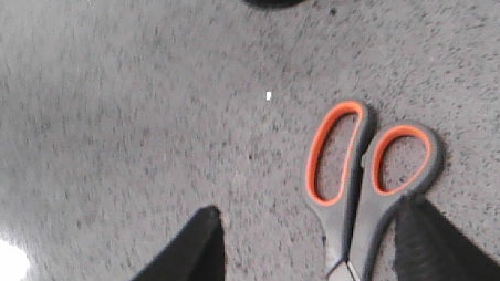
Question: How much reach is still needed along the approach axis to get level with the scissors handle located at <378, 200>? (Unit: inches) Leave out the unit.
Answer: 6.2

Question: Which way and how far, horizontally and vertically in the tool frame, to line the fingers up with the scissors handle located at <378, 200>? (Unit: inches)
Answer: right by 1.5, then down by 3.4

